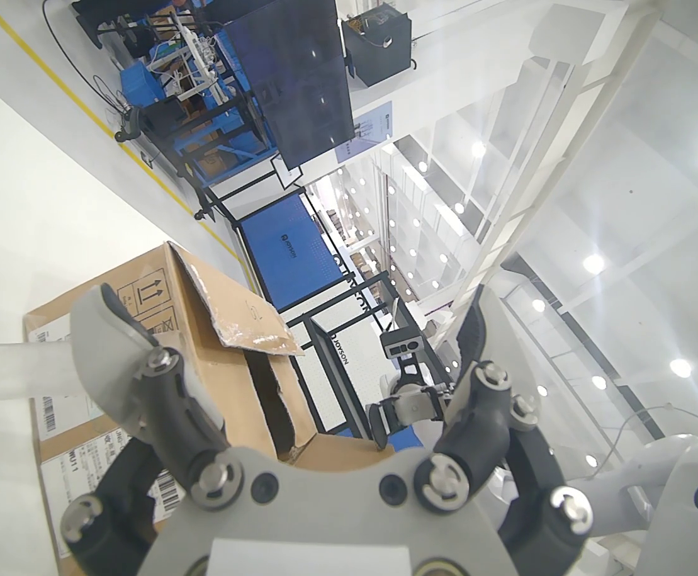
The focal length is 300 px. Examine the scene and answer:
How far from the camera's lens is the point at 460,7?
3747 mm

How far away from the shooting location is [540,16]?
148.62 inches

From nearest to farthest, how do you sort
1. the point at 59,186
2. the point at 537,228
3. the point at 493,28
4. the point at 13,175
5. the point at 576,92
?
the point at 13,175
the point at 59,186
the point at 493,28
the point at 576,92
the point at 537,228

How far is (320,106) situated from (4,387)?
3.071 metres

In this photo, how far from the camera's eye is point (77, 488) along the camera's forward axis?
0.676ft

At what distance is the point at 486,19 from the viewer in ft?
11.805

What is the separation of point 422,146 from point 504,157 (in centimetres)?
193.8

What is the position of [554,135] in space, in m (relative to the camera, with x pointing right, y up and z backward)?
(3.928, 2.904, -5.670)

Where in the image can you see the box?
(197, 328)

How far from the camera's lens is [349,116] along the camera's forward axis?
2956 millimetres

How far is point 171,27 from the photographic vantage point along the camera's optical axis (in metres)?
3.191

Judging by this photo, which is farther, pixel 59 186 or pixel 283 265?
pixel 283 265

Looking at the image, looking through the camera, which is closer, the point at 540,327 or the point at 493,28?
the point at 493,28

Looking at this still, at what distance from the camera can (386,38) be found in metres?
3.197

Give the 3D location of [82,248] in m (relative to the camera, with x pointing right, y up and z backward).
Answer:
(-0.355, 0.052, -0.368)

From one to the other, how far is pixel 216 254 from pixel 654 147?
788.9 centimetres

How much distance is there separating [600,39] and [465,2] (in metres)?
1.845

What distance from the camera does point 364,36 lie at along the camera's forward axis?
3.162m
